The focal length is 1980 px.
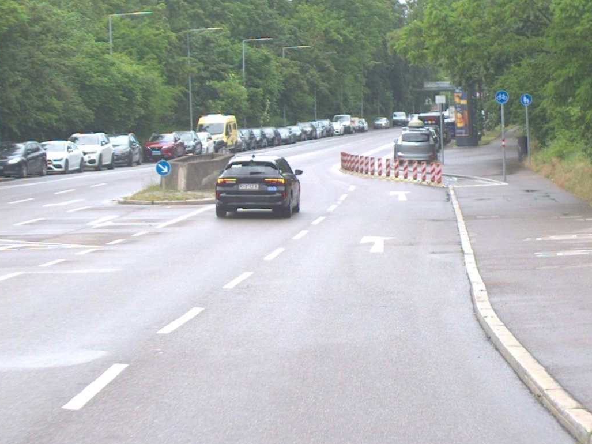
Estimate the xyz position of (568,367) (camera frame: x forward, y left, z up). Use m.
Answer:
(15.31, -2.11, -1.12)

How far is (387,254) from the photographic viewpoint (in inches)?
1251

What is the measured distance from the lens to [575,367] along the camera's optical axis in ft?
49.8

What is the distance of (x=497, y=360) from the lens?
664 inches

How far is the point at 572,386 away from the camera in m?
14.1

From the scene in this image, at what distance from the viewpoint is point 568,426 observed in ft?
41.2

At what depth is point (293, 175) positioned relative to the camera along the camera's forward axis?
148 ft

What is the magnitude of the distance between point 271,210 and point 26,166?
36095mm

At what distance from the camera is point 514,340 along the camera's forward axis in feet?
59.4

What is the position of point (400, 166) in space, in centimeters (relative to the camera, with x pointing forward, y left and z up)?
(7094, -376, 199)

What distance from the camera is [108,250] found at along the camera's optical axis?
3298 cm

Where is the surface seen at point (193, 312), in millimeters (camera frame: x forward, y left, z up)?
(21663, 1123, -981)

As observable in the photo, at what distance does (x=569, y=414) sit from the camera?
1325 cm
